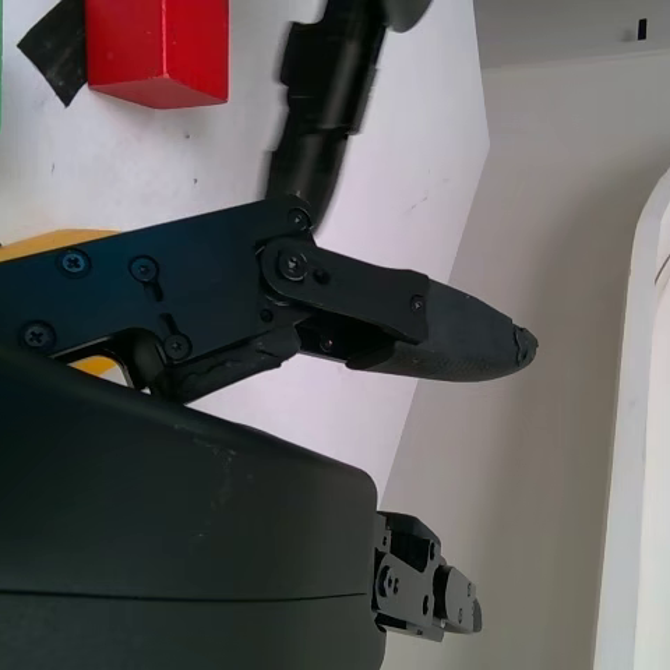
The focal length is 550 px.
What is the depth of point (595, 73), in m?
0.981
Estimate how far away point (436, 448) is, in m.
0.686
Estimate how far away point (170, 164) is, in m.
0.299
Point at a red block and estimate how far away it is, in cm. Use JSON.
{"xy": [157, 52], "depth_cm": 23.5}
